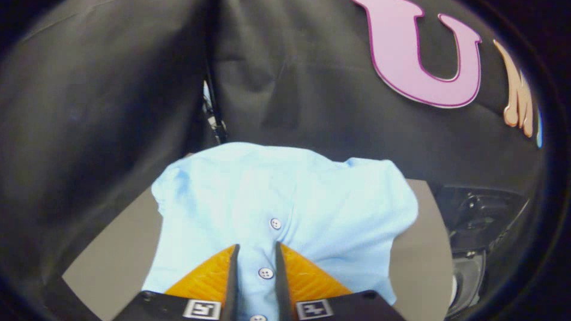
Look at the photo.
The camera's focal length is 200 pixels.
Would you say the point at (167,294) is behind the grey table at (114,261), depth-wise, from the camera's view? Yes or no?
no
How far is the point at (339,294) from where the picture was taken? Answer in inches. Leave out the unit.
2.9
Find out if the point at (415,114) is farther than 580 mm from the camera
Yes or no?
no
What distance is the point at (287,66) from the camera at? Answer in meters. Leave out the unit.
0.395
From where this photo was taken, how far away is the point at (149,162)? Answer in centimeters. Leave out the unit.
29.5
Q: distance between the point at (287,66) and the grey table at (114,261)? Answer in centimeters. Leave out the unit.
50.5
